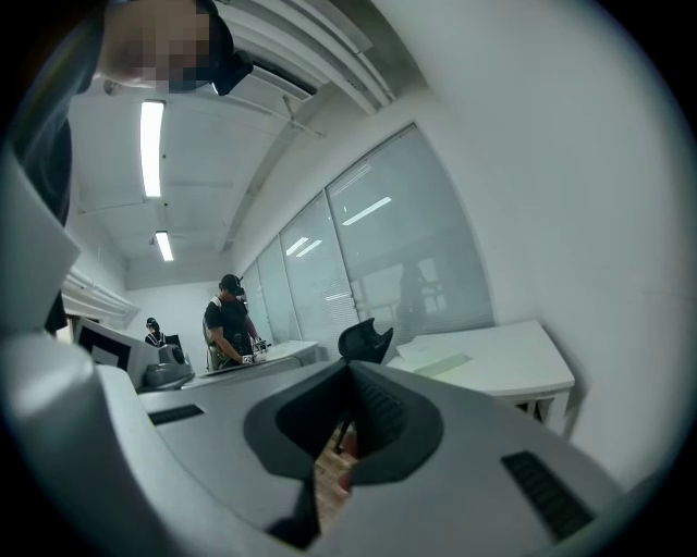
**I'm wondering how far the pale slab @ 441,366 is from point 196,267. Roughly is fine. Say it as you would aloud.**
Five hundred forty-nine centimetres.

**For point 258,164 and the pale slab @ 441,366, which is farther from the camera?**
Point 258,164.

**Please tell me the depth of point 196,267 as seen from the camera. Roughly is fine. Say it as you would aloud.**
Three hundred fifty-three centimetres.

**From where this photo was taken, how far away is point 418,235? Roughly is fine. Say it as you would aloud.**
One hundred eleven centimetres.

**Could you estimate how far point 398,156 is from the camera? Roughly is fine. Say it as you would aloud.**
One hundred twelve centimetres.

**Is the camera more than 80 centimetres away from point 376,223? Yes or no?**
Yes.

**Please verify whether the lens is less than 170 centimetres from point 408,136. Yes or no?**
Yes.

